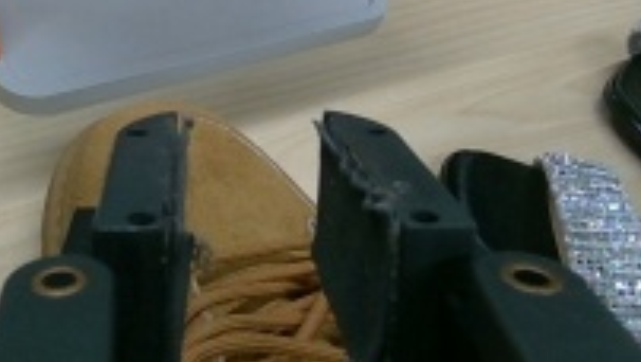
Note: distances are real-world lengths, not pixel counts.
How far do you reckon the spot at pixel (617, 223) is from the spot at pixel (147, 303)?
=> about 0.278 meters
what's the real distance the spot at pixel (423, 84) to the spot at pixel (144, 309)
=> about 0.348 meters
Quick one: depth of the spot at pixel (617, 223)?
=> about 0.317 meters
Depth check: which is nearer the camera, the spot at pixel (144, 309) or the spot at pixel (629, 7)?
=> the spot at pixel (144, 309)
